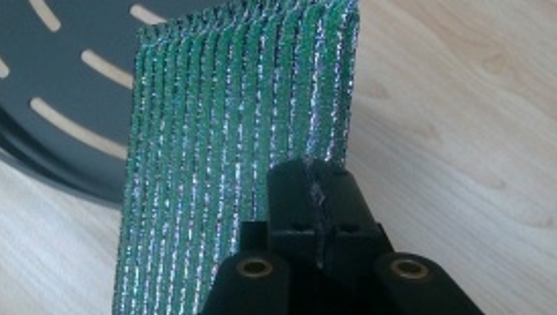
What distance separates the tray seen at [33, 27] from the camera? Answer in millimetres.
259 mm
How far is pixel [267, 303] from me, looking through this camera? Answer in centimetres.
6.4 cm
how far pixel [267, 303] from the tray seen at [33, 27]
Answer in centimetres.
26.2 cm
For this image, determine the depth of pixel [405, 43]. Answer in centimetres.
27.0 cm
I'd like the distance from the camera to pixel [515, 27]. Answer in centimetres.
27.7 cm
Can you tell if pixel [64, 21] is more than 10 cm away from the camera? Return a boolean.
true
